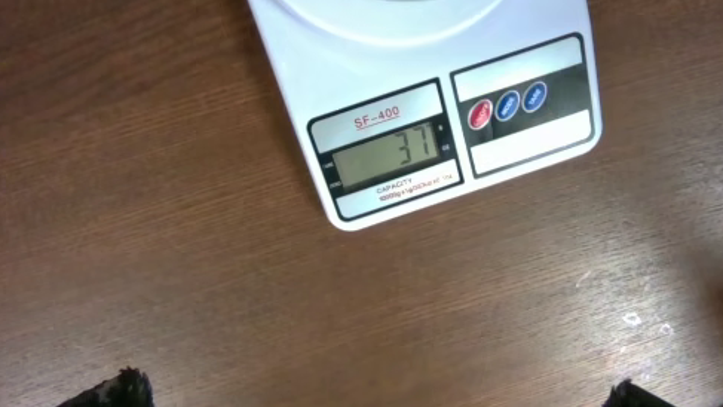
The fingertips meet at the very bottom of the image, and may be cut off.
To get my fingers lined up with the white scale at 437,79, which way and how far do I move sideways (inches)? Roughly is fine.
1 right
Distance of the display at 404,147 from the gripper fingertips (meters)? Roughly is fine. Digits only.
0.17
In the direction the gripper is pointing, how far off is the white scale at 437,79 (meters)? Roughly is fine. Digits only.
0.17
